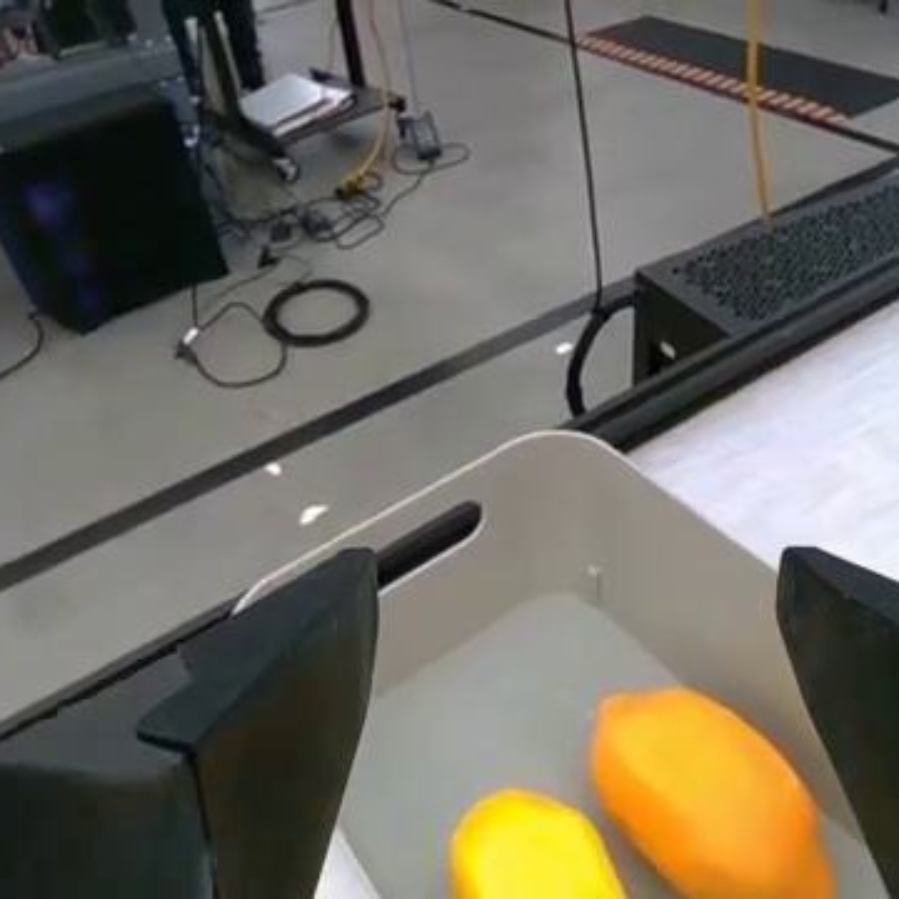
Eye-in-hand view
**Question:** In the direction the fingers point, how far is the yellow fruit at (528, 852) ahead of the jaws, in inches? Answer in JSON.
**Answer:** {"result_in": 2.9}

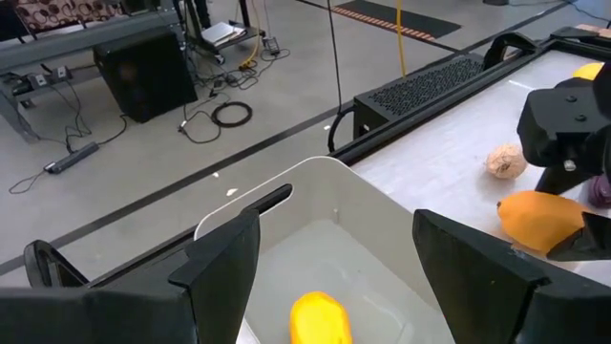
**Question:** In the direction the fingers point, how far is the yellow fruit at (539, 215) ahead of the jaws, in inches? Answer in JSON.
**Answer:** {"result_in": 4.7}

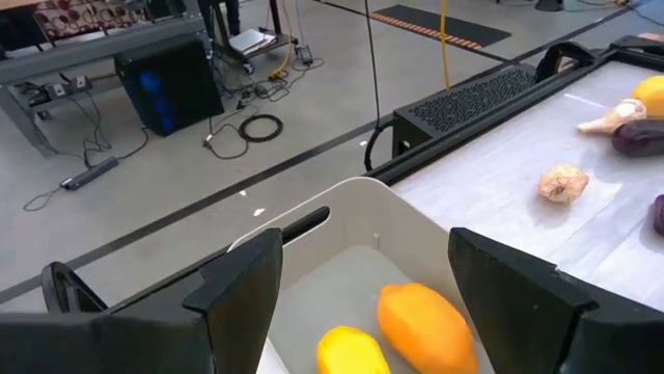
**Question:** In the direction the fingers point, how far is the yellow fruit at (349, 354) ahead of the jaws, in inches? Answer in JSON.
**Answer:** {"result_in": 2.9}

